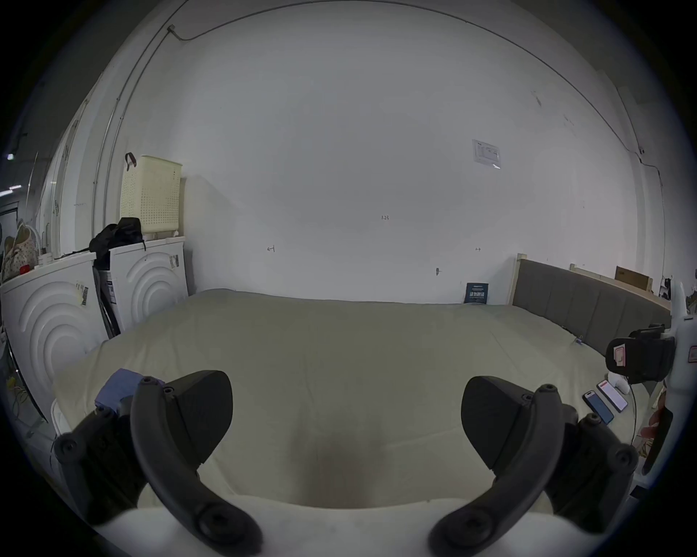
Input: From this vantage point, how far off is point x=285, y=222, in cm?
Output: 109.5 centimetres
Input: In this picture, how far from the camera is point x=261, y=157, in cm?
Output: 100.5 centimetres
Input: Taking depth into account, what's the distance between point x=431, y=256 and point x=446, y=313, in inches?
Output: 13.5 inches
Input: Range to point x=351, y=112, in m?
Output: 0.935 metres
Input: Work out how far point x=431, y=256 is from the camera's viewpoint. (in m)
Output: 1.126 metres
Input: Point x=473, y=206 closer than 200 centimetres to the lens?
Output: Yes
